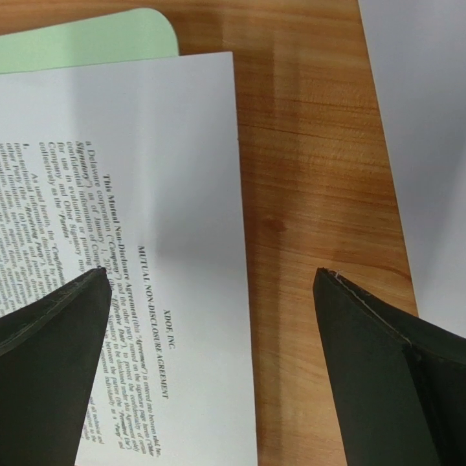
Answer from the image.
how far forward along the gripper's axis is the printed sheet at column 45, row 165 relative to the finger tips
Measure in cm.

6

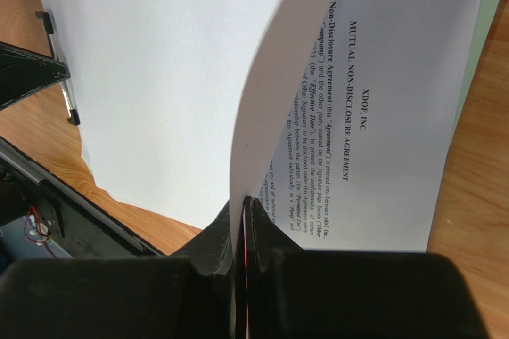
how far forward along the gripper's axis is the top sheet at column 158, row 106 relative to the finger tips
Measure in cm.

10

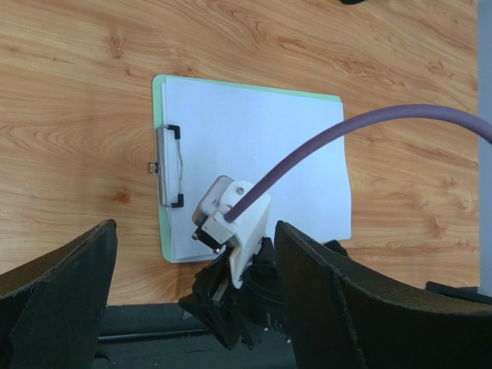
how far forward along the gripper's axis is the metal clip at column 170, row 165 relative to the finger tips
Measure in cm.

19

